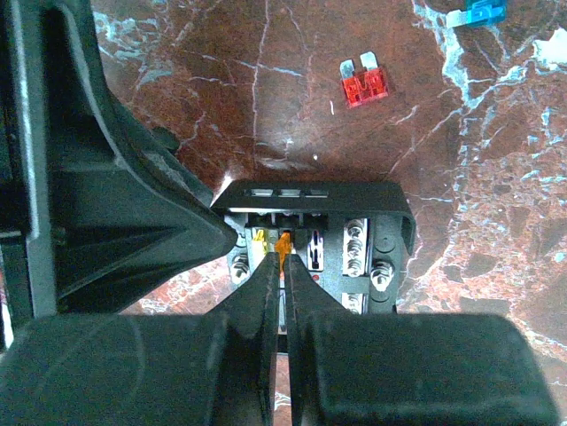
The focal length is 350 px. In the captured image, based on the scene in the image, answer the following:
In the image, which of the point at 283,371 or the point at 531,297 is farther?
the point at 283,371

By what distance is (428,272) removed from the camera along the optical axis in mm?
182

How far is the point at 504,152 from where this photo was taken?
14.9 cm

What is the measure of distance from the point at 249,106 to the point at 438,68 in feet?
0.263

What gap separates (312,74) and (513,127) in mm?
87

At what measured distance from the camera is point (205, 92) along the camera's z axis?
0.157m

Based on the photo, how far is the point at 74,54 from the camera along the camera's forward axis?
61 mm

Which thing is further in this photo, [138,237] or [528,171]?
[528,171]

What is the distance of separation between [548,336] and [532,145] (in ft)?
0.367

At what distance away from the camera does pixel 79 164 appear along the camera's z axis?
0.079 m

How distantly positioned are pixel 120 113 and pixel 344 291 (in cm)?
12.0

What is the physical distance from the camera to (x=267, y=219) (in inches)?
6.19

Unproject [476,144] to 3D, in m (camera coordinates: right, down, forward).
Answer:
(0.082, -0.031, 0.149)

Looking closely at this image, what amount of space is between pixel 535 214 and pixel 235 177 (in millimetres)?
142

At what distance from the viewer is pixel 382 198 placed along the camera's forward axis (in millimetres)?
146

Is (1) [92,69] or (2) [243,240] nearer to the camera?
(1) [92,69]

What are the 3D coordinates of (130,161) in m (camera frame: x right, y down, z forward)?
(-0.037, -0.013, 0.083)

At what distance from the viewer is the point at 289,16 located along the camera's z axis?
0.453 ft

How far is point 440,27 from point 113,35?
13.7 centimetres

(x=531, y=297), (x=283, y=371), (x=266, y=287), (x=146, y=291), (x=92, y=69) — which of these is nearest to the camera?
(x=92, y=69)

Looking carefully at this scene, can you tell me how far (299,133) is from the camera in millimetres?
159

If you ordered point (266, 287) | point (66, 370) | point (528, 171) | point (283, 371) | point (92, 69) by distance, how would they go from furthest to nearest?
point (283, 371)
point (528, 171)
point (266, 287)
point (92, 69)
point (66, 370)

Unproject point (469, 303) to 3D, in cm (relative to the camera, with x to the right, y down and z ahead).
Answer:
(9.9, 4.7, 18.6)
